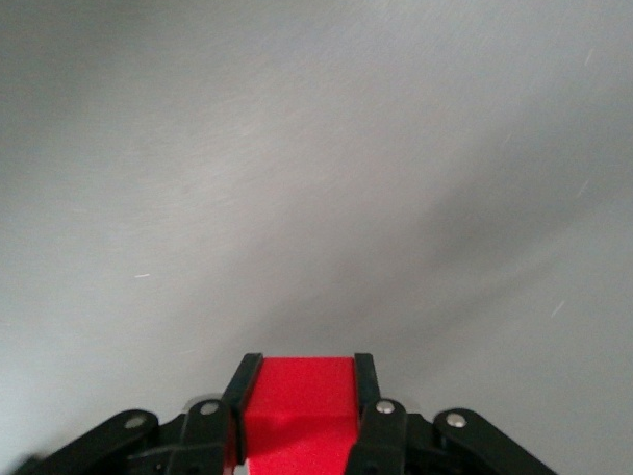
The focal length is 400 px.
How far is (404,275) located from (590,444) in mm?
183

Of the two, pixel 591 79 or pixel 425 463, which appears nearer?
pixel 425 463

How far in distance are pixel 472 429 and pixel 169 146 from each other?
23.0 centimetres

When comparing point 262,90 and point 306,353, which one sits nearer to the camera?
point 262,90

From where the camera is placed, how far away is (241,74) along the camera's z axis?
235 mm

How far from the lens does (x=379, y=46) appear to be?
0.715ft

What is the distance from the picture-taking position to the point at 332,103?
0.760ft

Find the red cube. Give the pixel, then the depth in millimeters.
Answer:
[298,422], 118 millimeters

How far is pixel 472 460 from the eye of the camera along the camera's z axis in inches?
3.67

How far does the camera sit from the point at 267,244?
0.27 metres

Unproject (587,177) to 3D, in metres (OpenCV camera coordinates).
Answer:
(0.154, -0.034, 0.224)

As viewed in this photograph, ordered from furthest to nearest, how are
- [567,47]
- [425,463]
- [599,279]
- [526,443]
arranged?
[526,443] > [599,279] > [567,47] > [425,463]

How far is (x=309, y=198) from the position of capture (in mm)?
252

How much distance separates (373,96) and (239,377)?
0.17m

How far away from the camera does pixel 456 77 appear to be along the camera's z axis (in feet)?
0.71

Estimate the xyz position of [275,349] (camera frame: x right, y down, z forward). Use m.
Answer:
(-0.030, 0.082, 0.294)

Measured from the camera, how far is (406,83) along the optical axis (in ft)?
0.73

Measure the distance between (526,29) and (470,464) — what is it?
21.0 cm
